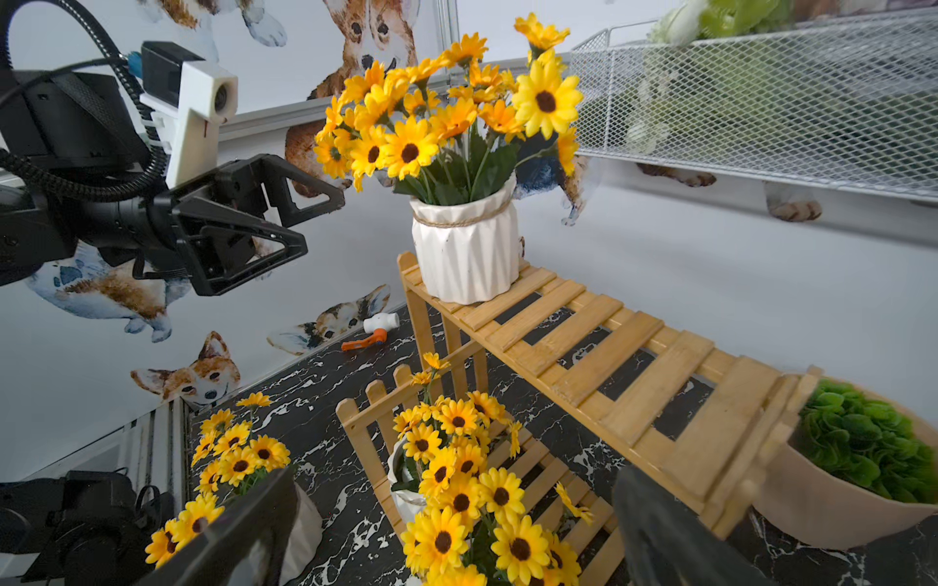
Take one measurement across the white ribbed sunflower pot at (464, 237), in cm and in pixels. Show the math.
Real size ≈ 8.6 cm
Opposite edges: (416, 254), (518, 233)
Size in pixels = √((518 − 416)² + (254 − 233)²) = 104 px
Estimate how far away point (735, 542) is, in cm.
35.3
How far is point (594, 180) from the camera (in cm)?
57.0
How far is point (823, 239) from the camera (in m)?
0.37
